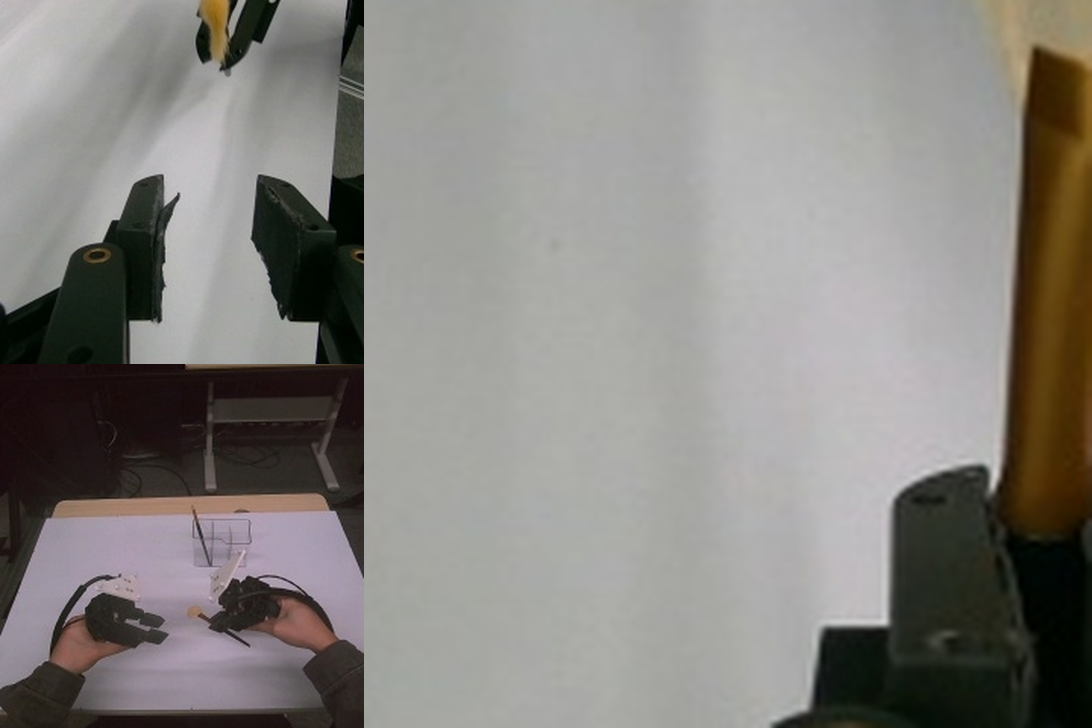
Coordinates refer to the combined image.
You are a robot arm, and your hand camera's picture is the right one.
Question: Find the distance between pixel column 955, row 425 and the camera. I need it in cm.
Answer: Approx. 19.9 cm

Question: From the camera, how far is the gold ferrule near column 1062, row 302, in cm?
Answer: Approx. 8.8 cm

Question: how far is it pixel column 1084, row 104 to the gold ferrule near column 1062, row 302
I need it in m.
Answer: Approx. 0.015 m

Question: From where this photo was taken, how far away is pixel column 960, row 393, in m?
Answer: Approx. 0.201 m

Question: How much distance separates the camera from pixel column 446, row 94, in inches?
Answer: Approx. 9.4 in

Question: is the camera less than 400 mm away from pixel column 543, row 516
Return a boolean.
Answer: True

